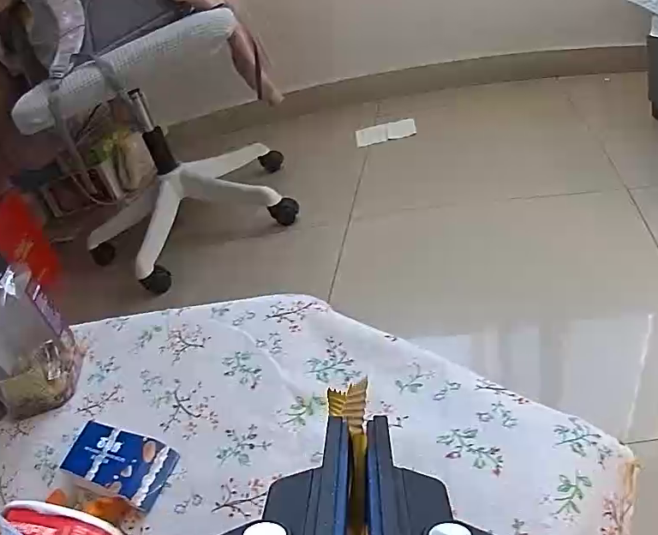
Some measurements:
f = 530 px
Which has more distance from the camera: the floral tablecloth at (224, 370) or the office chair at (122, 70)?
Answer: the office chair
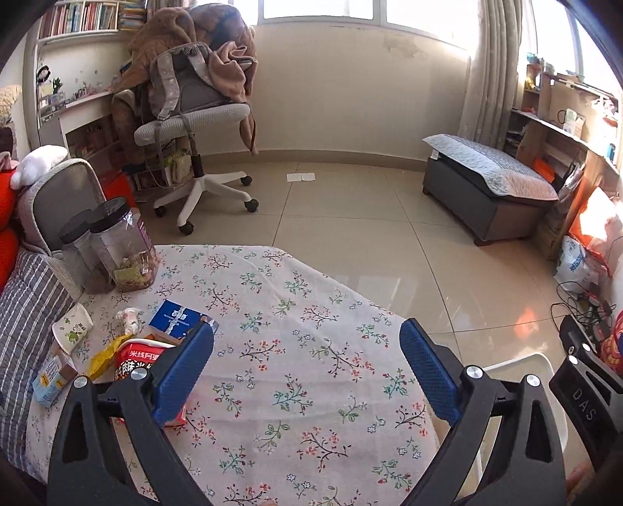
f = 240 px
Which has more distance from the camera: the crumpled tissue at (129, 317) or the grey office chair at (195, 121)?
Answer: the grey office chair
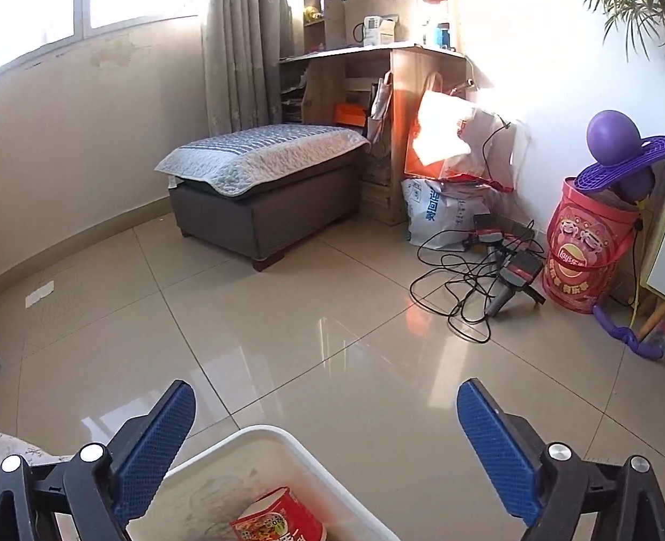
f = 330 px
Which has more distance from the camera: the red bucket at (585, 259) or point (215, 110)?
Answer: point (215, 110)
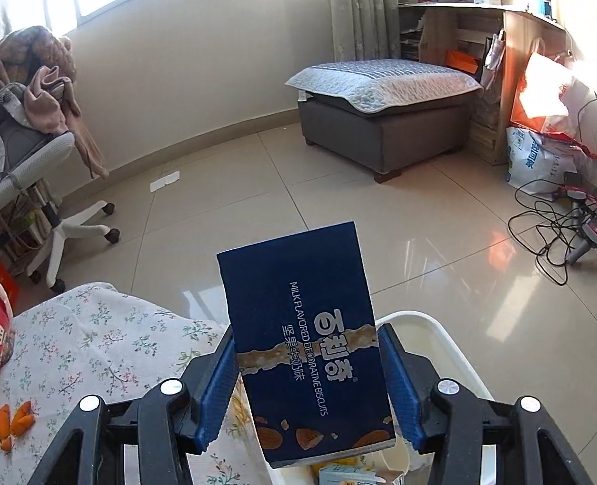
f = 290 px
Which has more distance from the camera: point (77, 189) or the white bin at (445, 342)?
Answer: point (77, 189)
